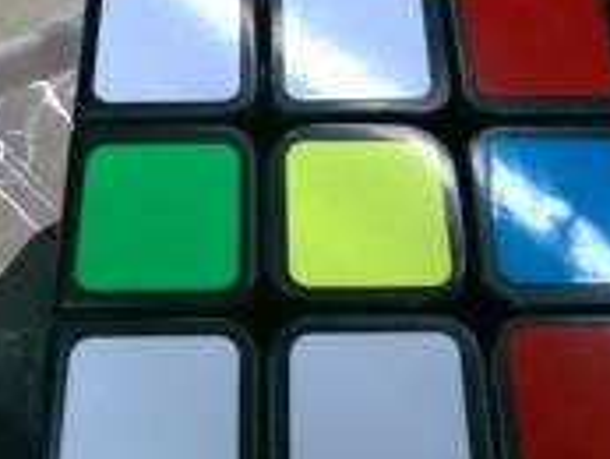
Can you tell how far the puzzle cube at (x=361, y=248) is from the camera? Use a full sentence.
The puzzle cube at (x=361, y=248) is at a depth of 3.0 inches.
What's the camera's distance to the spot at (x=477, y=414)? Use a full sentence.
Looking through the camera, the spot at (x=477, y=414) is about 2.7 inches away.
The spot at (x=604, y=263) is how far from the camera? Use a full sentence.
Seen from the camera, the spot at (x=604, y=263) lies at a depth of 3.0 inches.
